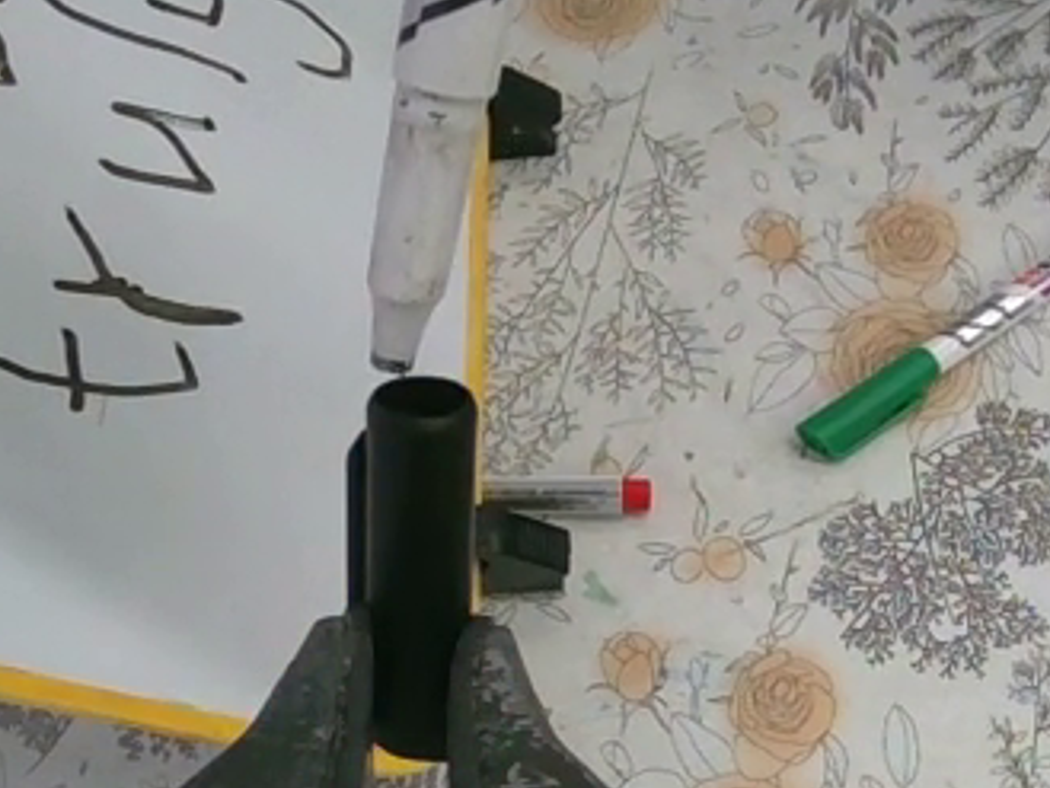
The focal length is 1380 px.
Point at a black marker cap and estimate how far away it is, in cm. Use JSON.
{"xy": [416, 550], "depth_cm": 13.7}
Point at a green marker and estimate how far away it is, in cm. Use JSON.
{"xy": [1000, 311], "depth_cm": 37.9}
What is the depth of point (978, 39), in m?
0.43
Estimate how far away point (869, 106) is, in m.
0.43
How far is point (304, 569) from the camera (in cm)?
33.0
